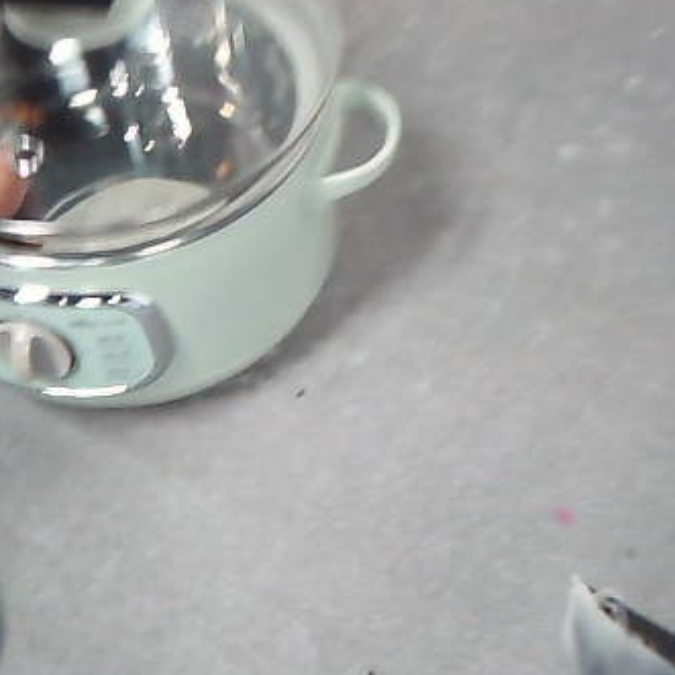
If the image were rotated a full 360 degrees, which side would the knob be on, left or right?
left
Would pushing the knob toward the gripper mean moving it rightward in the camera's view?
yes
